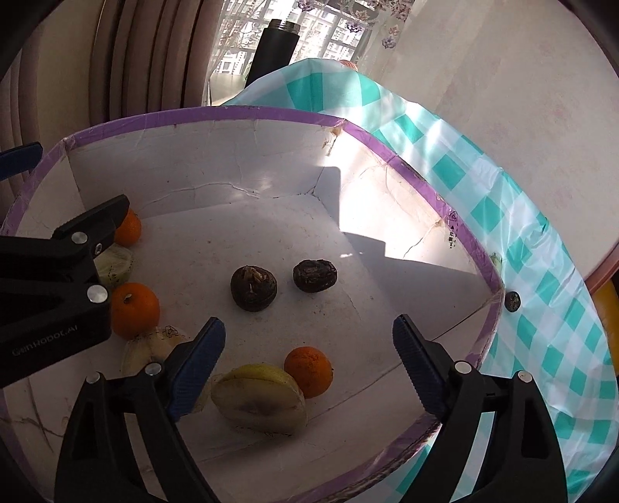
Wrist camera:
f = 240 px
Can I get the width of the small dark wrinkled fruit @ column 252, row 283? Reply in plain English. The small dark wrinkled fruit @ column 252, row 283 measures 3.9 cm across.
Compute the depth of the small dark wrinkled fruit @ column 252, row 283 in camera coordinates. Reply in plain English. The small dark wrinkled fruit @ column 252, row 283 appears at a camera distance of 18.7 cm.
